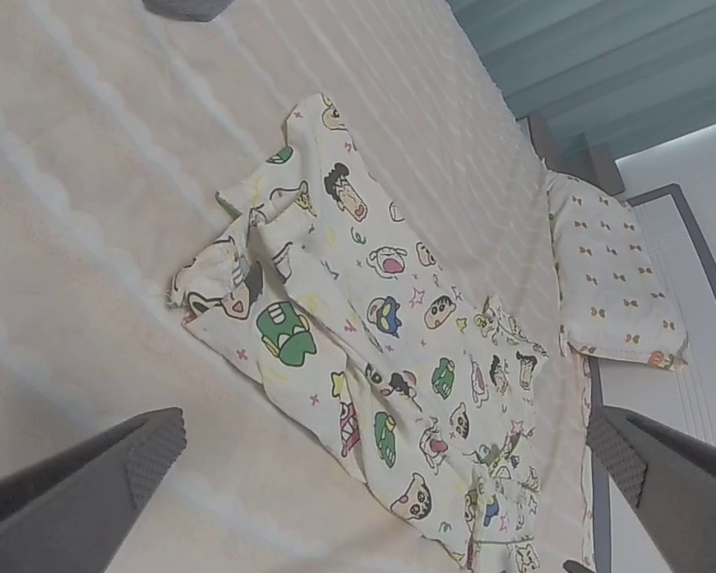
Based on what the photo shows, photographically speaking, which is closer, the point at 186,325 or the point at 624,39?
the point at 186,325

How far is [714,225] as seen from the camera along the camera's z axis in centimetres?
115.2

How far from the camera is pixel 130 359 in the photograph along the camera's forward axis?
22.6 centimetres

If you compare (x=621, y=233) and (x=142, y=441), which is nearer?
(x=142, y=441)

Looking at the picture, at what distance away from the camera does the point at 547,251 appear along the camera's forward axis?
109.0cm

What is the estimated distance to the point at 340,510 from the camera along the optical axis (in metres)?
0.315

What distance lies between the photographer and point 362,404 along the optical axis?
34.8 centimetres

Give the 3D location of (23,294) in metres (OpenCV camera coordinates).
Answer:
(-0.170, 0.011, 0.188)

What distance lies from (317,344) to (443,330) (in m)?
0.232

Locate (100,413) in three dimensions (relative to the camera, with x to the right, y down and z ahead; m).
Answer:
(-0.133, 0.070, 0.205)

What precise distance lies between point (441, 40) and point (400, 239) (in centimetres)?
67.1

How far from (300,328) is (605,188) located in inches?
61.35

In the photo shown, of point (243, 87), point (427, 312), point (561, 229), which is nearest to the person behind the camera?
point (243, 87)

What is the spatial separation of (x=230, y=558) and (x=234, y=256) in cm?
18.4

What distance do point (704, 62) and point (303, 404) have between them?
1874 mm

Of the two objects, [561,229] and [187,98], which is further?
[561,229]

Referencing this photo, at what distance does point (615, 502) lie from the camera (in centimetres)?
90.9

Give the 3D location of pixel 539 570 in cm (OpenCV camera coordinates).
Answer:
(26.8, 45.0, 57.8)

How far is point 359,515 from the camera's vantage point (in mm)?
328

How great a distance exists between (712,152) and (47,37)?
77.88 inches

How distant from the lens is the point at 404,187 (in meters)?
0.531

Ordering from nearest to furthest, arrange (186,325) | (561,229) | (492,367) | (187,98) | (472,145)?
(186,325) → (187,98) → (492,367) → (472,145) → (561,229)

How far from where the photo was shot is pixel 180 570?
0.694ft
